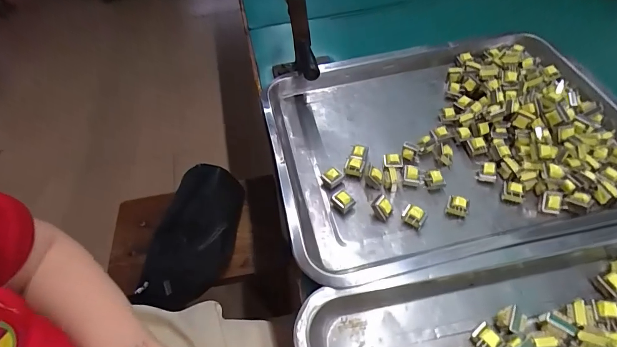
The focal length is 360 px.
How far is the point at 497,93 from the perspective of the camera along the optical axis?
39.9 centimetres

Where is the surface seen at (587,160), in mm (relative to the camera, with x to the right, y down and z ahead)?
(275, -13, 356)

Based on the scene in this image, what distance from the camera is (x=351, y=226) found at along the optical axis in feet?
1.15

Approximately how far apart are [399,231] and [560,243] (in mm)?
131

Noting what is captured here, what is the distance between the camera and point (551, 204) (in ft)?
1.09

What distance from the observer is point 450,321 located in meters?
0.29

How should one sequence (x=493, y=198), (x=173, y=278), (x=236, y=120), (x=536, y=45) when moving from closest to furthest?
(x=493, y=198) < (x=536, y=45) < (x=173, y=278) < (x=236, y=120)

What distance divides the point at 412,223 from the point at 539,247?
0.340 feet

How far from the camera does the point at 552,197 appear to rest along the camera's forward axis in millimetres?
332

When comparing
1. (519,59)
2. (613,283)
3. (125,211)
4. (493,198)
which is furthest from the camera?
(125,211)

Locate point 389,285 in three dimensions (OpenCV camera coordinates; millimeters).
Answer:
(67, 93, 298)

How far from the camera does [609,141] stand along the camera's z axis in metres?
0.37

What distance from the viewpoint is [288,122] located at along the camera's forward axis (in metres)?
0.43

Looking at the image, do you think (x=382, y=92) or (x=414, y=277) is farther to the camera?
(x=382, y=92)

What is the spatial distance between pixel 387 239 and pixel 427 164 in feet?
0.35

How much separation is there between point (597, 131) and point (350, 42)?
1.453 feet

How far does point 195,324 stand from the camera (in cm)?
45.7

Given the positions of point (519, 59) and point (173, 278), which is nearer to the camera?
point (519, 59)

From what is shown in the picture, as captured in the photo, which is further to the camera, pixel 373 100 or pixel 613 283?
pixel 373 100

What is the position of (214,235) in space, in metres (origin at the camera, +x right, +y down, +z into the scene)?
(-0.170, 0.112, 0.653)

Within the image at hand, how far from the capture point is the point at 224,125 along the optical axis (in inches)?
59.47

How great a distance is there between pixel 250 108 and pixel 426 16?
79.4 cm

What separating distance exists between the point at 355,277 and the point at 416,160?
15.1 cm
